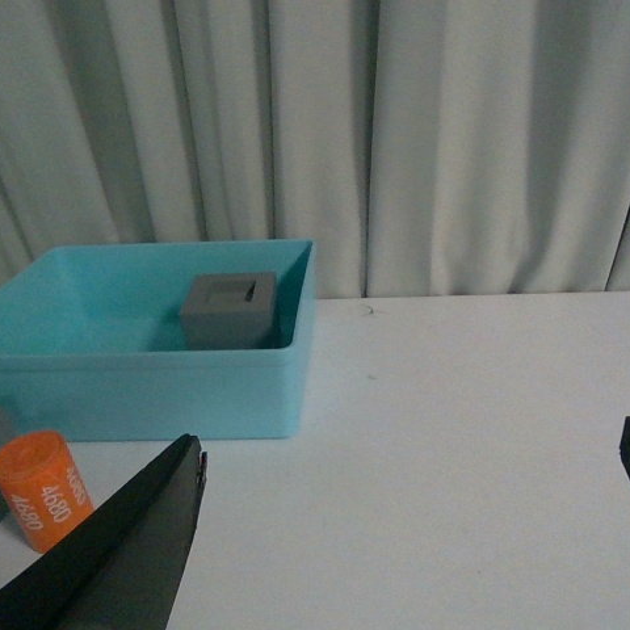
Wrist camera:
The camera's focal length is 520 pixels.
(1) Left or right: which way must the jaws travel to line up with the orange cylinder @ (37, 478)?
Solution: left
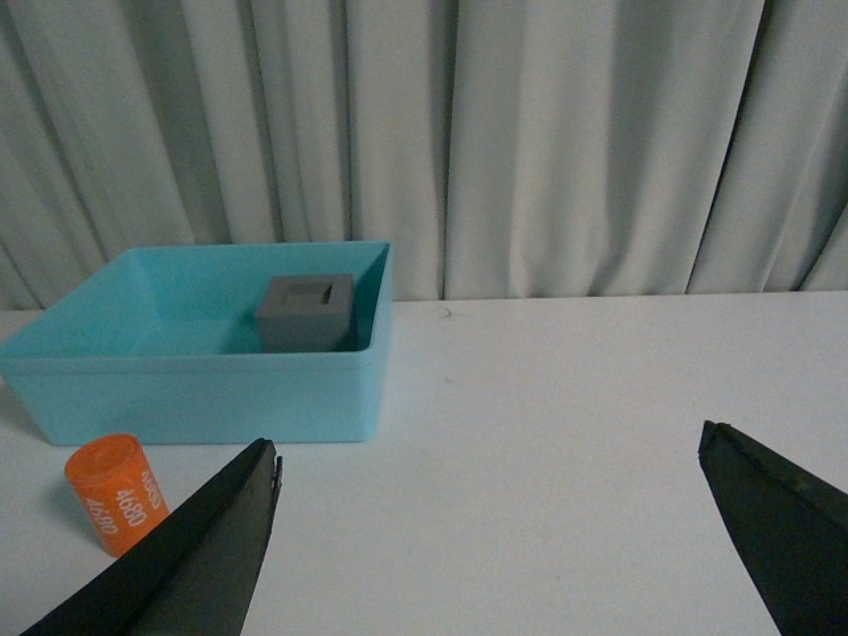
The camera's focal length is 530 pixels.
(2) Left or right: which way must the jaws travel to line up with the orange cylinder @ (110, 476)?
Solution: left
